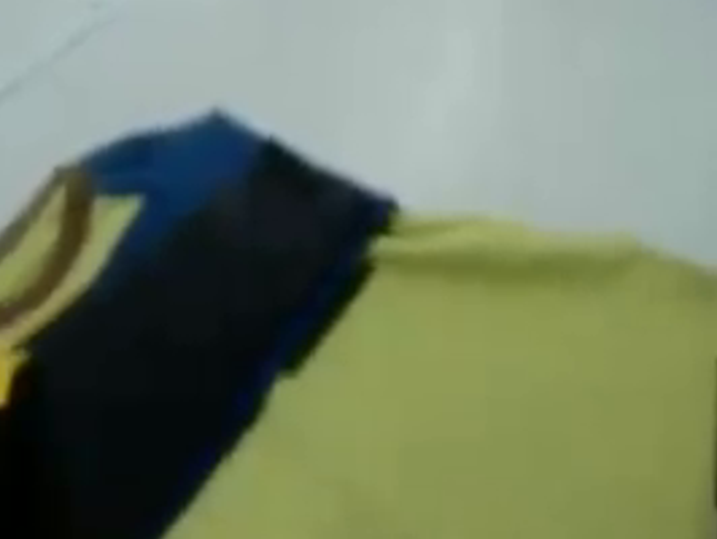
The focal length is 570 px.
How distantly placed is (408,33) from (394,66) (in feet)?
0.15

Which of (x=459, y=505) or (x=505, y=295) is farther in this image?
(x=505, y=295)

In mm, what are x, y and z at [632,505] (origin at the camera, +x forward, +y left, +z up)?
(222, -118, -113)

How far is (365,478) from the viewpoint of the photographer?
240 millimetres

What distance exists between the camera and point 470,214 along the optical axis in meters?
0.31

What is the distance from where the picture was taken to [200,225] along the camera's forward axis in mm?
312

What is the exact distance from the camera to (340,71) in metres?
0.40

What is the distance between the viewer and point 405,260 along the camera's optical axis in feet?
0.98

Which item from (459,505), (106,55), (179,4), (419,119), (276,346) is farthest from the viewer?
(179,4)

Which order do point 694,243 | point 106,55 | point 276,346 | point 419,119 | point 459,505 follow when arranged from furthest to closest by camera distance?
point 106,55 → point 419,119 → point 694,243 → point 276,346 → point 459,505

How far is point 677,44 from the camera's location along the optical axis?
0.41 metres

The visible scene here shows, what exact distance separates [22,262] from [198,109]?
0.16 metres

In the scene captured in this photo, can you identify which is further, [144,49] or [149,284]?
[144,49]

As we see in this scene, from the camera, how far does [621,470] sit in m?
0.23

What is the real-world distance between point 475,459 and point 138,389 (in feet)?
0.51

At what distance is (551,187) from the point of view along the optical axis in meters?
0.33

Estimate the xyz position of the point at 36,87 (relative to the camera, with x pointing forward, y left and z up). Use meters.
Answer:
(0.401, 0.267, 0.134)

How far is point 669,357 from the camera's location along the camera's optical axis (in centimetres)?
26.0

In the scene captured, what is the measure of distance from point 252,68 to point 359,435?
0.929 feet

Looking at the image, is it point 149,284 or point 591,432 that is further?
point 149,284

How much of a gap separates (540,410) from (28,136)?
1.248ft

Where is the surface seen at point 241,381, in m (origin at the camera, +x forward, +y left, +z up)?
(0.261, 0.054, -0.054)

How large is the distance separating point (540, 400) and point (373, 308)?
9.4cm
